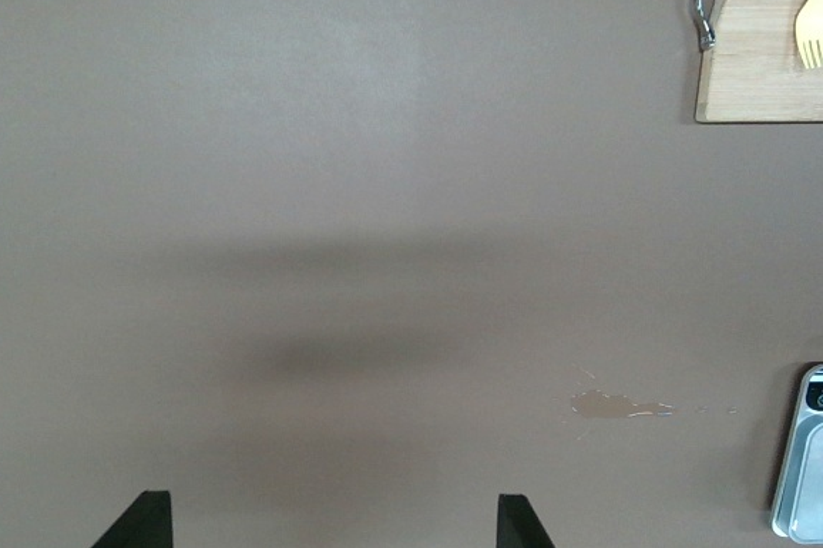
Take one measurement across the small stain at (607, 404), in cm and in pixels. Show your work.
Physical size: about 9.6 cm
Endpoints: (571, 404), (661, 404)
Apparent size = 661 - 571 = 90 px
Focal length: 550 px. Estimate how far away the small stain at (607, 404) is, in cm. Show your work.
Distance from the camera = focal length * physical size / apparent size = 550 * 9.6 / 90 = 58.7 cm
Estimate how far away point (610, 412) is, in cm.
56.9
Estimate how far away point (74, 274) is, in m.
0.503
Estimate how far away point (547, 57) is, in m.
0.472
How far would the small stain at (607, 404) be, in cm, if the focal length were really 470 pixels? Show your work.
Distance from the camera = focal length * physical size / apparent size = 470 * 9.6 / 90 = 50.1 cm
